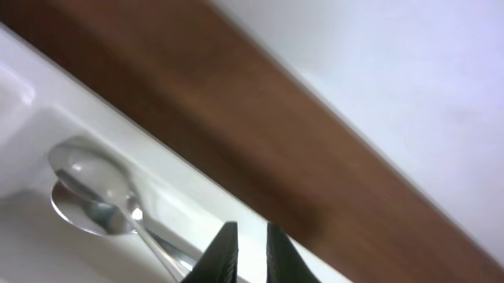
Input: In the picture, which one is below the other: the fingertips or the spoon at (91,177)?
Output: the fingertips
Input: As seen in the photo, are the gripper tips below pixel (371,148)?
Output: yes
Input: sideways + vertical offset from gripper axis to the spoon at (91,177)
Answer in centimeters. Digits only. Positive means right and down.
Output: [-12.1, 3.5]
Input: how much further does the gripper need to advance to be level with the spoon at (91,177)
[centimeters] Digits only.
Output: 9.2
